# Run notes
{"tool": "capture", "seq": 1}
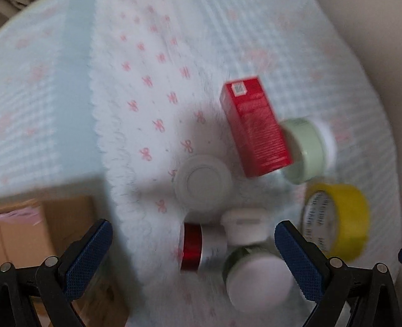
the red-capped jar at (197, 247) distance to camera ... 15.6 centimeters.
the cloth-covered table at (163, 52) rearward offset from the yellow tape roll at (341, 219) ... 9.3 centimeters.
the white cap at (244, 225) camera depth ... 18.2 centimeters.
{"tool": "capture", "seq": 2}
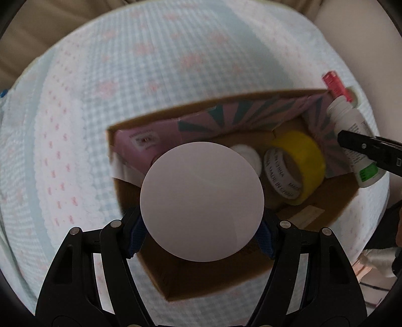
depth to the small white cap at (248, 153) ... 17.5 centimeters.
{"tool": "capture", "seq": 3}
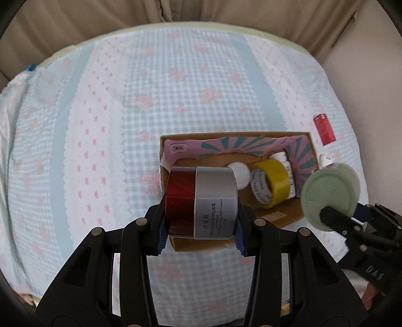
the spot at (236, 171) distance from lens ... 28.1 centimeters.
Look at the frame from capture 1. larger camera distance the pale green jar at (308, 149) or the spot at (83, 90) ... The spot at (83, 90).
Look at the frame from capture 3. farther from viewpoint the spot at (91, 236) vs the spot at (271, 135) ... The spot at (271, 135).
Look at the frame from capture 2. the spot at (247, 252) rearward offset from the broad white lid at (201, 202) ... 7.2 centimeters.
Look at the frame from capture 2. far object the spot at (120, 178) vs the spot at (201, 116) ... The spot at (201, 116).
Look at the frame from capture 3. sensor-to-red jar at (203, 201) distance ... 8.4 centimeters.
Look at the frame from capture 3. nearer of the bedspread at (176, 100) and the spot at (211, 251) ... The spot at (211, 251).
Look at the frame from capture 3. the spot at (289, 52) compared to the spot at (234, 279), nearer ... The spot at (234, 279).
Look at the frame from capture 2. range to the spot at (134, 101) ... 21.9 centimeters.
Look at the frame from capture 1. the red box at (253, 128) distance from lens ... 16.9 centimeters.
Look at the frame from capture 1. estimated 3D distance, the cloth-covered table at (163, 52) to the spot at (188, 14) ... 8.8 centimeters.
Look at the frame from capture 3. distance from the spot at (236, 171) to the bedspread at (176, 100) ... 21.1 centimeters.
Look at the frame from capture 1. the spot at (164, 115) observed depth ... 20.3 centimeters.
